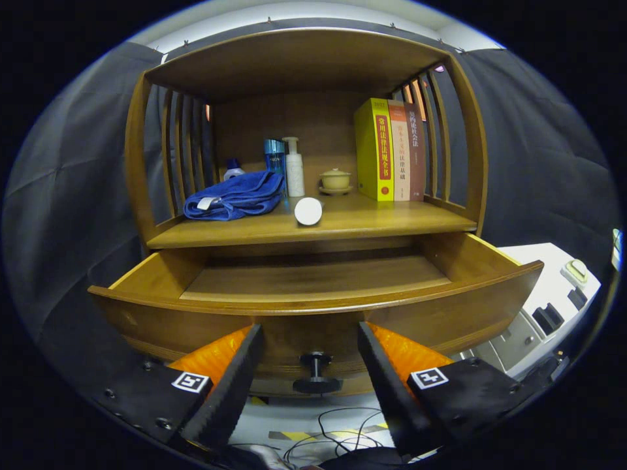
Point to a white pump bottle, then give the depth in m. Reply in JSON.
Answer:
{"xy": [294, 167], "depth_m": 0.553}

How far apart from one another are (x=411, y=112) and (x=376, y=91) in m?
0.235

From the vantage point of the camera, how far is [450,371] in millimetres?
58

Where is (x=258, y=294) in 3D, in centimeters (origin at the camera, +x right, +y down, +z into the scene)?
(-9.7, 11.9, 35.2)

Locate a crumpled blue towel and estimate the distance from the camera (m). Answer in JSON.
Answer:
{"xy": [236, 196], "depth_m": 0.376}

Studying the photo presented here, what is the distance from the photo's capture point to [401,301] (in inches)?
5.12

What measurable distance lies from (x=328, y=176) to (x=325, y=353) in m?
0.479

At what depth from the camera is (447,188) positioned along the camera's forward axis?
362 mm

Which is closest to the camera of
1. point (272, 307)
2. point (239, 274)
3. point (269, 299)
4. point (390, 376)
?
point (390, 376)

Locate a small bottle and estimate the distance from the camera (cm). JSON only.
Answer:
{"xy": [233, 170], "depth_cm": 55.2}

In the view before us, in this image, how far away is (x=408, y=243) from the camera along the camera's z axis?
0.491 meters

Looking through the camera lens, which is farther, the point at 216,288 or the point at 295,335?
the point at 216,288

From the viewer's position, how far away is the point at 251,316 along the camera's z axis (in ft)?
0.431

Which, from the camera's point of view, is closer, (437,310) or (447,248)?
(437,310)

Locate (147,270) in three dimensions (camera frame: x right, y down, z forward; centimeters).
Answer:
(-25.8, 6.0, 25.4)

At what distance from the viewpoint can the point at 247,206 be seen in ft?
1.241

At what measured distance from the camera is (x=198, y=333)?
0.452 feet

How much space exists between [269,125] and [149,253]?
20.45 inches

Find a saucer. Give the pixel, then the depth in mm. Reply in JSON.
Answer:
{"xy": [336, 192], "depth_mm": 541}

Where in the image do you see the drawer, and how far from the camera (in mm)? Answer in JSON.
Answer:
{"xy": [318, 306], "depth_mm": 133}

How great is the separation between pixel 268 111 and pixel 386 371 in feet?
2.345

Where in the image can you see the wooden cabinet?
(305, 71)

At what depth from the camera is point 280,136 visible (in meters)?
0.573
